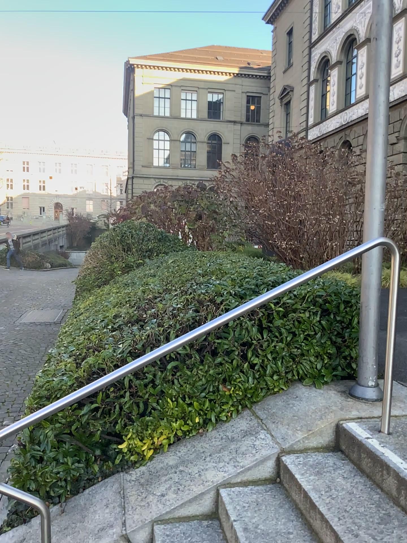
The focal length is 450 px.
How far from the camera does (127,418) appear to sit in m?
3.06

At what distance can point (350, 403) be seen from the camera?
2.61 meters

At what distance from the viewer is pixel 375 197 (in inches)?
105

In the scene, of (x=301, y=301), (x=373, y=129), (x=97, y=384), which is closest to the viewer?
(x=97, y=384)

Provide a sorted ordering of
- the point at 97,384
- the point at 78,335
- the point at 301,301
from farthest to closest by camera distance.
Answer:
the point at 78,335
the point at 301,301
the point at 97,384

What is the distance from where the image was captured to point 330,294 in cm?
315

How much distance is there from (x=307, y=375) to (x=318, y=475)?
938 millimetres

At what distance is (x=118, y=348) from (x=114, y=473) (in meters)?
0.80

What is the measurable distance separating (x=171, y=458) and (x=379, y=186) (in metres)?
2.04

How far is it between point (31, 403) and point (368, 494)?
81.2 inches

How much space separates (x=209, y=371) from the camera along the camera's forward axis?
113 inches

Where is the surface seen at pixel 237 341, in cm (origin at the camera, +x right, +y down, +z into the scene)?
(23, 50, 294)

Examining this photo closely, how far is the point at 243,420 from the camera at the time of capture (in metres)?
2.78

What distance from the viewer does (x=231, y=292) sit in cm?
345

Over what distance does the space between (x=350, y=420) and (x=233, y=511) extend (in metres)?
0.78

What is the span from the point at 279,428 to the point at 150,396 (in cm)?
85

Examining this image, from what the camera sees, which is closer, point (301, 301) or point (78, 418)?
point (78, 418)

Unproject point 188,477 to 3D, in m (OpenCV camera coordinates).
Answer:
(-0.08, 1.16, 2.46)

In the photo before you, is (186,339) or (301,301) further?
(301,301)

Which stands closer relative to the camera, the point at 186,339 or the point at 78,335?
the point at 186,339

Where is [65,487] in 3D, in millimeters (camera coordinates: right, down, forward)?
(-844, 1370, 2773)

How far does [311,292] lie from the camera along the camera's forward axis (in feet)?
10.3

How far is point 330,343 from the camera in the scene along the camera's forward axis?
124 inches
